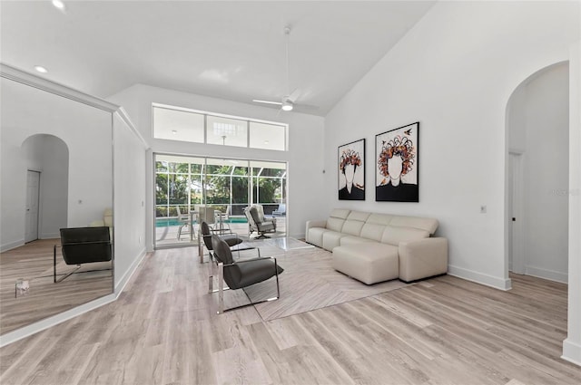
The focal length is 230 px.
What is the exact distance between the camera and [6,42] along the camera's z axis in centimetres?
354

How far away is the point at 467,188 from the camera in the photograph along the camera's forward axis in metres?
3.70

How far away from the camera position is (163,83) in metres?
5.34

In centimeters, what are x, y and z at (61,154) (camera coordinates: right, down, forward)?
(-269, -45, 274)

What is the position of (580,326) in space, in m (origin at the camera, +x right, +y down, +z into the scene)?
(2.27, 1.05, 1.82)

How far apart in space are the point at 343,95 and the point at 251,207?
409 cm

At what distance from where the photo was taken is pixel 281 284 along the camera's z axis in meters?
3.44

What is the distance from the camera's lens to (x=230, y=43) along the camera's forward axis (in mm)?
4398

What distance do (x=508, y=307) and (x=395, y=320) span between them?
4.74 feet

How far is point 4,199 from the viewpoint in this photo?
2.25 m

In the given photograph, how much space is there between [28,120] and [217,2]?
2969 millimetres

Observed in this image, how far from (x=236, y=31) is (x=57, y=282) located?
4599mm

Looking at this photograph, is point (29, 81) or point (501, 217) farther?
point (501, 217)

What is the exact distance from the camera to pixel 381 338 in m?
2.13

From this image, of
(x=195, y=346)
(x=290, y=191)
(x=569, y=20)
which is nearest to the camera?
(x=195, y=346)

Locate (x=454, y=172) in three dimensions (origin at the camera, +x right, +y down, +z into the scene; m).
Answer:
(2.72, -0.33, 3.88)

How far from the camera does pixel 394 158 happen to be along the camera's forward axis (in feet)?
16.2

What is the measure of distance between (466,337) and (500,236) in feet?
6.35

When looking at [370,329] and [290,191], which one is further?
[290,191]

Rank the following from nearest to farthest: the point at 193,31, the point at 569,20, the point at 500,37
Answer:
the point at 569,20, the point at 500,37, the point at 193,31

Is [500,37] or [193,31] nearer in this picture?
[500,37]

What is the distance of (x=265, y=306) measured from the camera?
2773mm

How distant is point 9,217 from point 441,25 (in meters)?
6.58
